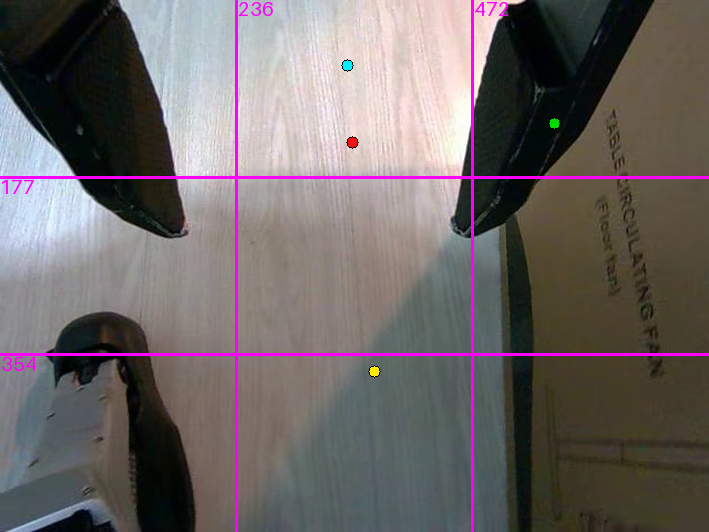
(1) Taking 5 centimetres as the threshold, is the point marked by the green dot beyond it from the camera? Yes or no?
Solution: Yes
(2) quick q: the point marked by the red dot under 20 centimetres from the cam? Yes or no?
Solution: No
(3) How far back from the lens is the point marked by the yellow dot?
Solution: 39.2 centimetres
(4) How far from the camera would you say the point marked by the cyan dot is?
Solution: 53.9 centimetres
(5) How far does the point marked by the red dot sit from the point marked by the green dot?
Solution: 44.1 centimetres
